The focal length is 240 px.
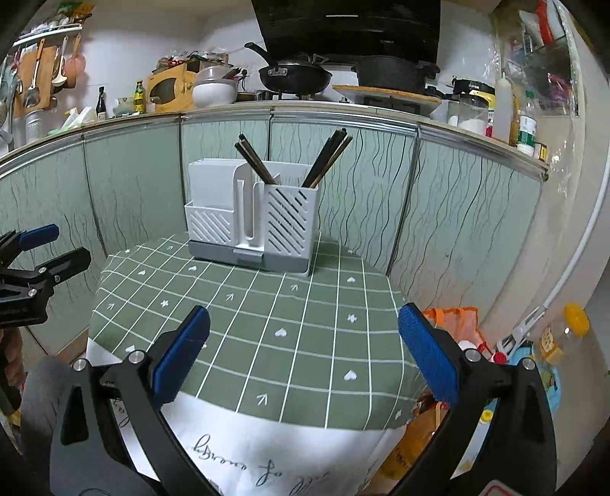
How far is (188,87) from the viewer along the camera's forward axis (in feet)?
2.959

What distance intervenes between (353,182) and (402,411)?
1.923ft

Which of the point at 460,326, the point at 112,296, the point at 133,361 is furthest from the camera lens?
the point at 460,326

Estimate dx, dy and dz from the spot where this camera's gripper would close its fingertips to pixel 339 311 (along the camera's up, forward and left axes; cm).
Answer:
(-6.7, 21.9, -5.6)

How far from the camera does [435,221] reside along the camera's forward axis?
591 mm

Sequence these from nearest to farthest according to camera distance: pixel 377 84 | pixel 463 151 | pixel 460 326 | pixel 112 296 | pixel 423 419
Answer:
pixel 112 296
pixel 423 419
pixel 463 151
pixel 460 326
pixel 377 84

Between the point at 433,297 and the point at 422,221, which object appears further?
the point at 433,297

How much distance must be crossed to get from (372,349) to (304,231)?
0.208 m

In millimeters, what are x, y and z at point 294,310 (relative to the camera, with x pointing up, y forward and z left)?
(-100, 343, 12)

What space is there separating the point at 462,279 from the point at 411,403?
0.520 metres

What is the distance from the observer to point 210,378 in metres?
0.229

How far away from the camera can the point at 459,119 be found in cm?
52.0

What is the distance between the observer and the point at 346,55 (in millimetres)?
878

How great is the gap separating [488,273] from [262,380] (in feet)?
2.395

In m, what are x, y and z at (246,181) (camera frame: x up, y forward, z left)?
(0.100, 0.357, 0.090)

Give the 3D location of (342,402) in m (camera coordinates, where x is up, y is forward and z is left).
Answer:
(-0.178, 0.217, -0.045)

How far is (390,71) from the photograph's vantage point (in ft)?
2.060

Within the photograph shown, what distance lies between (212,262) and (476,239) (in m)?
0.703

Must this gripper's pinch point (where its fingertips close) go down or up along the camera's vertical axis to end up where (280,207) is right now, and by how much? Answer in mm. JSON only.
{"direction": "up", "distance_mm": 93}

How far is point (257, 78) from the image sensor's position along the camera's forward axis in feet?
3.740

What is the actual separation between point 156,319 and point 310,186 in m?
0.310

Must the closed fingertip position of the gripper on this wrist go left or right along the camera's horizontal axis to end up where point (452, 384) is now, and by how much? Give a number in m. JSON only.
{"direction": "right", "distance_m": 0.050}

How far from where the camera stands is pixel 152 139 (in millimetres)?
707

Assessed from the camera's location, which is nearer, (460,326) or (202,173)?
(202,173)

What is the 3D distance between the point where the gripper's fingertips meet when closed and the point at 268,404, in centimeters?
16.7

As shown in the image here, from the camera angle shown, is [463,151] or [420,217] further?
[420,217]

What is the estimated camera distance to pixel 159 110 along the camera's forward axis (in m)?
0.962
